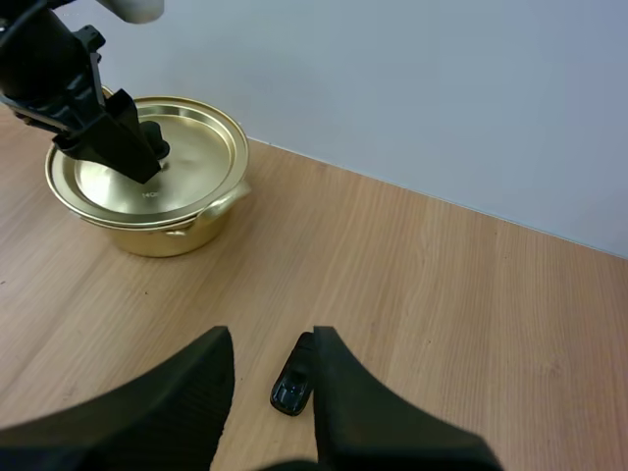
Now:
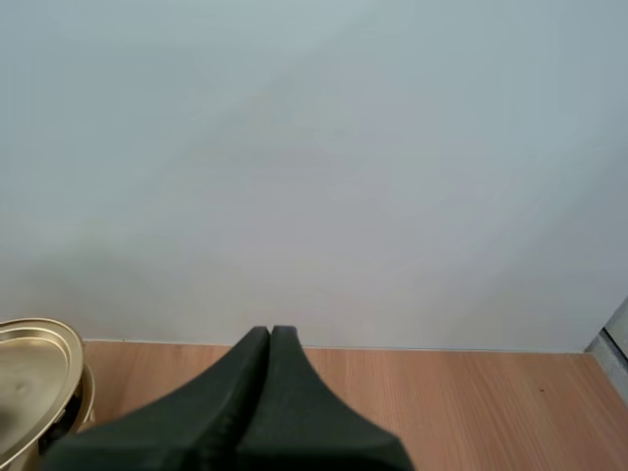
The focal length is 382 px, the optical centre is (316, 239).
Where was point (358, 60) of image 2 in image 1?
out of view
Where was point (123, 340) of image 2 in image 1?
[269, 145]
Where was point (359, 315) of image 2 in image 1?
[541, 179]
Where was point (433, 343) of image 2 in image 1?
[604, 241]
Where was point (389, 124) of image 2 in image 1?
out of view
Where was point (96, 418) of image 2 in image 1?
[241, 203]
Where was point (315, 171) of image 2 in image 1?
out of view
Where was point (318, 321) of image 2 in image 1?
[488, 174]
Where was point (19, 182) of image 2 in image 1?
out of view
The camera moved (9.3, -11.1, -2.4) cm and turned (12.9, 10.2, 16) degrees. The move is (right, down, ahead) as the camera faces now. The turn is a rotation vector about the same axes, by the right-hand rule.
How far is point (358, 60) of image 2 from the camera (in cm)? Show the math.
Match in image 1: out of view, so can't triangulate
Depth by eye ≈ 26.6 cm
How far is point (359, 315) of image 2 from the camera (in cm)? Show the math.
Match in image 1: (541, 179)
Lens distortion: small
With the camera's turn undone = (541, 179) rotated by (-12.9, -10.2, -16) degrees = (443, 221)
Parallax in y = 221 − 315 = -94 px
Pixels from centre = 221 − 239 = -18 px
Depth = (focal length × move down − pixels from centre × move ahead) / parallax = (382 × (-11.1) − (-18) × (-2.4)) / (-94) = (-4240.2 − 43.2) / (-94) = -4283.4 / (-94) = 45.6 cm
